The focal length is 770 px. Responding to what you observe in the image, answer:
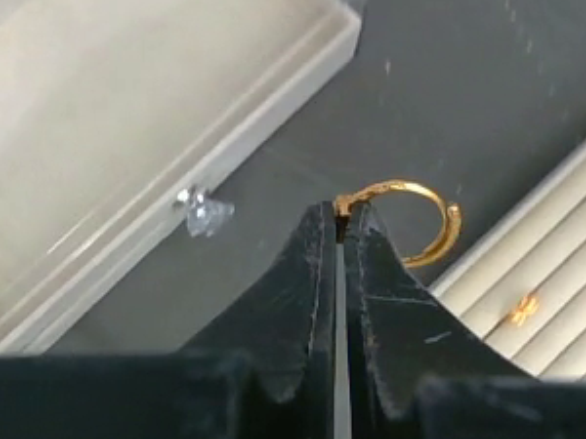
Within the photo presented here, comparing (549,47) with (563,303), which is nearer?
(563,303)

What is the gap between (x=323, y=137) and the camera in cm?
41.0

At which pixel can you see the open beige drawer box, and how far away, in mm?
(75, 96), 370 mm

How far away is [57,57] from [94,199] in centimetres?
7.3

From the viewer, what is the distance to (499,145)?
40.7 cm

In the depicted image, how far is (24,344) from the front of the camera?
355mm

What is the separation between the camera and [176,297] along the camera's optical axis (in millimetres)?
402

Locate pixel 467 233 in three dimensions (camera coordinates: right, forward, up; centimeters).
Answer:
(9.3, 40.3, -0.7)

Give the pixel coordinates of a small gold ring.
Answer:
(407, 217)

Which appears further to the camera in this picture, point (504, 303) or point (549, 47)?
point (549, 47)

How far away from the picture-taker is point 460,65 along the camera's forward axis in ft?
1.353

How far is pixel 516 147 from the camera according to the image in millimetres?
407

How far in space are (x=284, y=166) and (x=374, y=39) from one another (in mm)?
87

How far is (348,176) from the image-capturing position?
16.03 inches

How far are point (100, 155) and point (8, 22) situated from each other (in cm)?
8.2

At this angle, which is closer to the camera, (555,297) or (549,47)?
(555,297)

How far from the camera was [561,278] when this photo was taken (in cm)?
38.5

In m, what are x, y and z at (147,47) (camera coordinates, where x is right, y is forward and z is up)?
(-0.071, 0.371, 0.084)

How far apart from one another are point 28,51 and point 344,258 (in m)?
0.302
